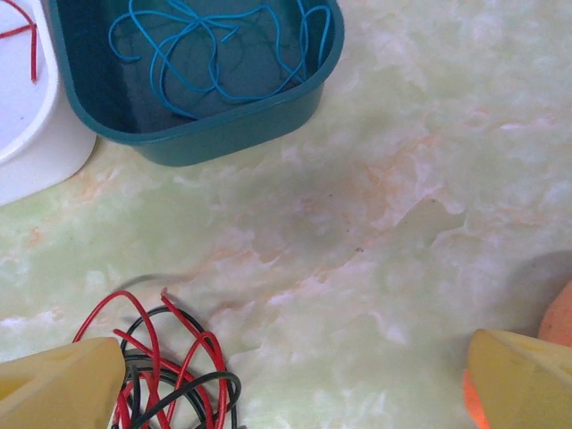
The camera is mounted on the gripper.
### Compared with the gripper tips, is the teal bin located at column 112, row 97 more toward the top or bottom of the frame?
The teal bin located at column 112, row 97 is closer to the top edge than the gripper tips.

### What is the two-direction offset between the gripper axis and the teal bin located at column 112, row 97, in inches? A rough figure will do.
The alignment correction needed for the teal bin located at column 112, row 97 in the end effector's frame is 5 inches left and 2 inches up.

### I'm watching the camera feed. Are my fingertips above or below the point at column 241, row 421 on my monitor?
The fingertips appear above the point at column 241, row 421 in the picture.

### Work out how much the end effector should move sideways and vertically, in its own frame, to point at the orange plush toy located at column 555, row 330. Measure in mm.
Aligning the claw with the orange plush toy located at column 555, row 330 in the gripper frame takes 140 millimetres right and 60 millimetres down.

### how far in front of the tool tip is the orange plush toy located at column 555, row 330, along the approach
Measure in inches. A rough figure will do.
Measured along the approach axis, the fingertips are short of the orange plush toy located at column 555, row 330 by 3 inches.

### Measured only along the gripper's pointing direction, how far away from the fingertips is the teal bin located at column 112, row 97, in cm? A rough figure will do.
Moving straight along its axis, the tool tip reaches the level of the teal bin located at column 112, row 97 after 18 centimetres.

